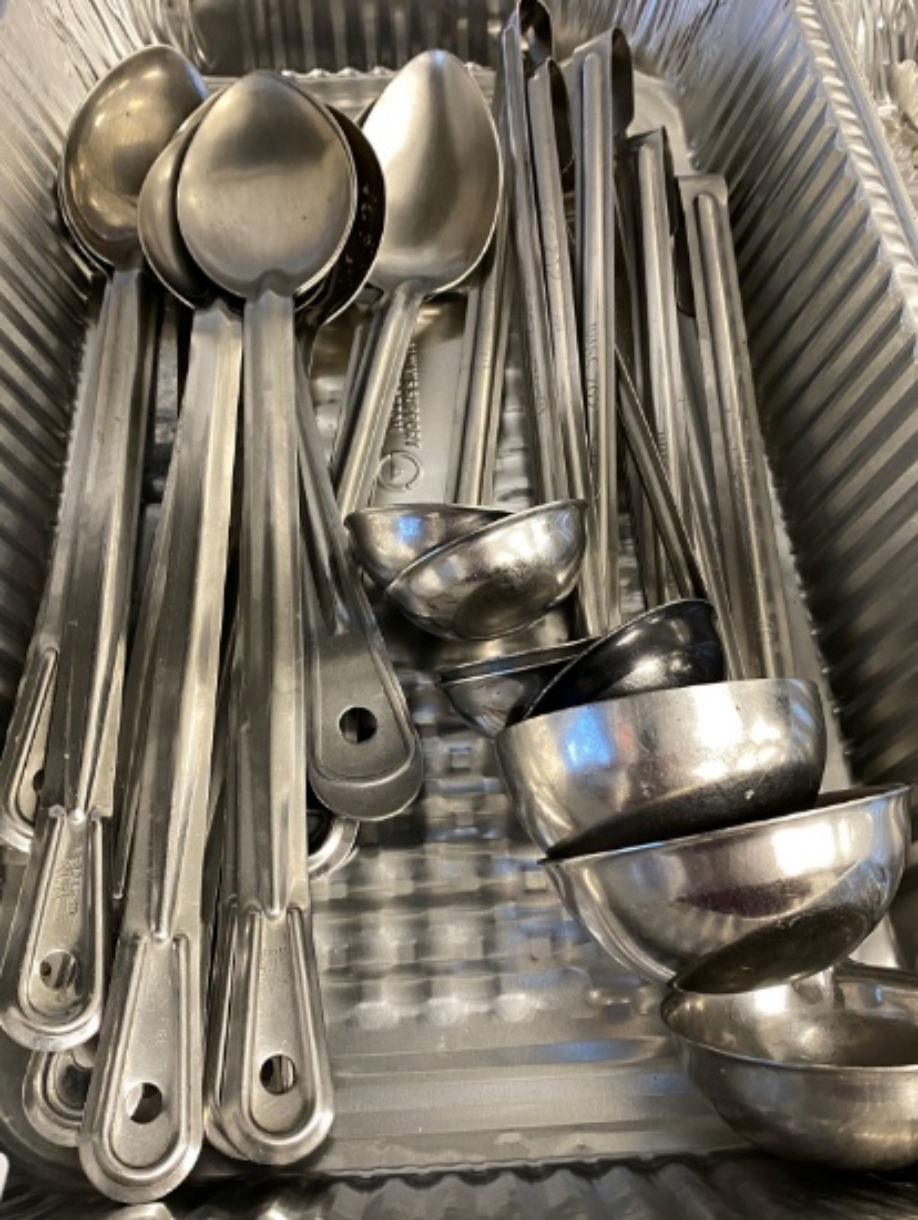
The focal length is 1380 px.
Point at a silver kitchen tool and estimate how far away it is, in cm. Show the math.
Position in the image: (267, 580)
Endpoints: (267, 74), (276, 1147)
Size in pixels = sqrt((276 - 267)^2 + (1147 - 74)^2) = 1073 px
True size ≈ 32.5 cm
Distance = focal length * true size / size in pixels = 1380 * 32.5 / 1073 = 41.8 cm
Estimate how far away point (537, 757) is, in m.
0.37
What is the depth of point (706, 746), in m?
0.36
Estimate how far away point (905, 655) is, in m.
0.43
